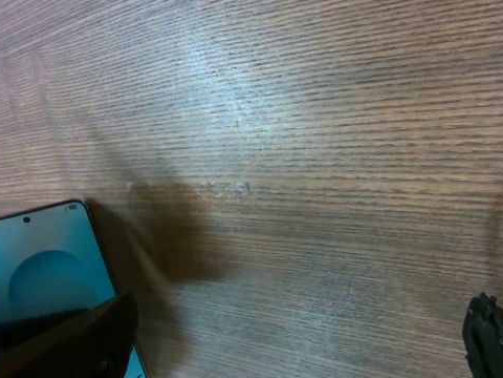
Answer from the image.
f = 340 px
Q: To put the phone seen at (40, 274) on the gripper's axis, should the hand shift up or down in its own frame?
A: Down.
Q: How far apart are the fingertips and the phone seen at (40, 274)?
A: 17.4 cm.
